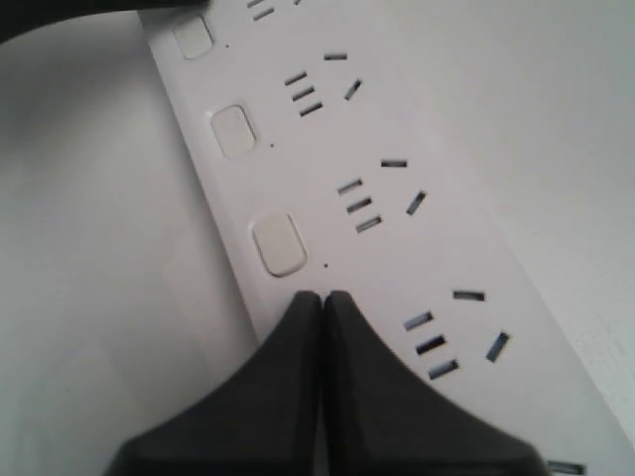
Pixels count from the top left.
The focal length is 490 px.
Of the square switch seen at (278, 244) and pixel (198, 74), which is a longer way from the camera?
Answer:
Pixel (198, 74)
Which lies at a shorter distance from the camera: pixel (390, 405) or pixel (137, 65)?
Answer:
Pixel (390, 405)
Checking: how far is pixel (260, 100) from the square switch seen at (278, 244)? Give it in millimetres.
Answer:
~46 millimeters
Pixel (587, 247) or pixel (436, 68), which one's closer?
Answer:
Pixel (587, 247)
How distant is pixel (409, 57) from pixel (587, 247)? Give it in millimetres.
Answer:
~82 millimeters
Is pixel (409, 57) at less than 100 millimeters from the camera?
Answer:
No
